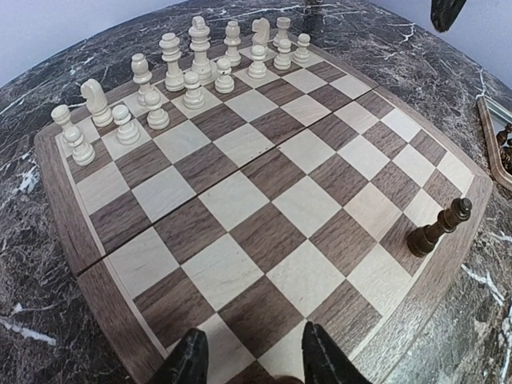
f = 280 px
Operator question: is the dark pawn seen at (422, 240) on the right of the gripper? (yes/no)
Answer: Yes
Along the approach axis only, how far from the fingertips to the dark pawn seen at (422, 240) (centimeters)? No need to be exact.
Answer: 5 cm
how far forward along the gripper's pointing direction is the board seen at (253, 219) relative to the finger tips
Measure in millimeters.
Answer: 68 mm
